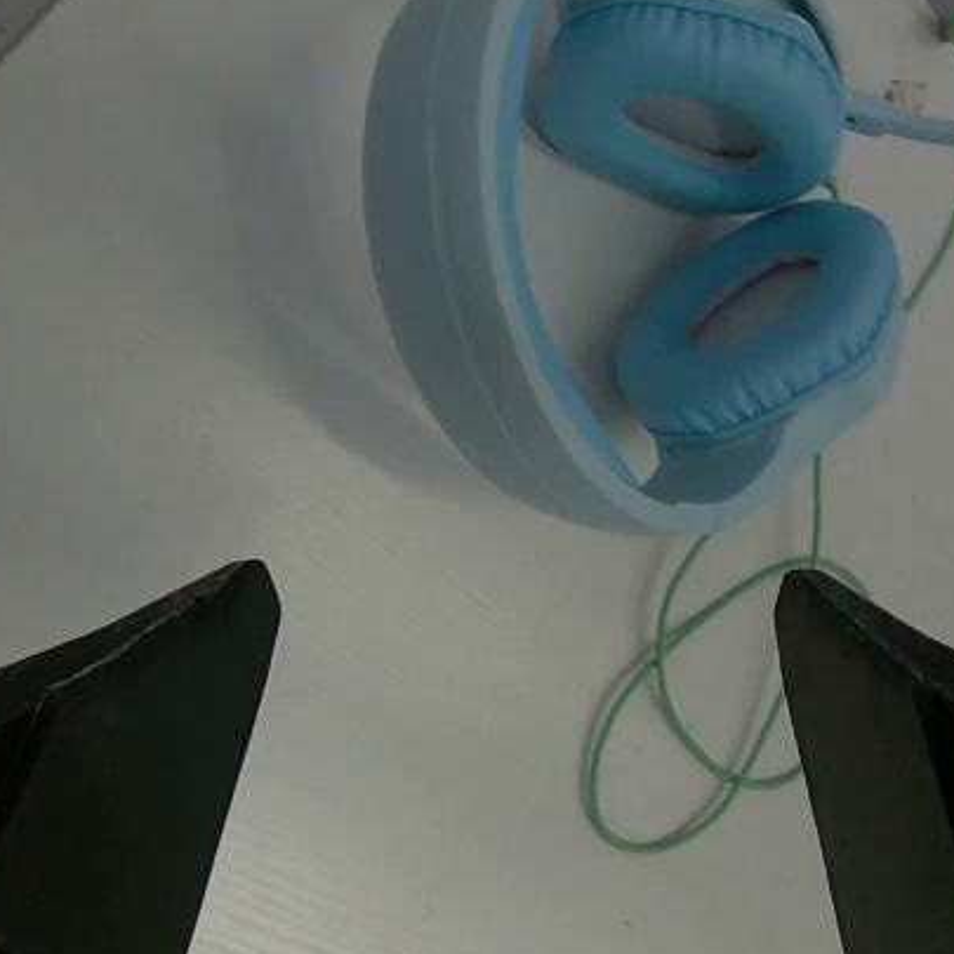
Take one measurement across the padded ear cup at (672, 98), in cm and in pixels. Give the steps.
Physical size ≈ 9.9 cm
Edges: (544, 69), (841, 136)
Size in the image = sqrt((841 - 544)^2 + (136 - 69)^2) = 304 px
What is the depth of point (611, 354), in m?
0.35
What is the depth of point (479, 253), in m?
0.21
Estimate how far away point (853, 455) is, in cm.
42.4
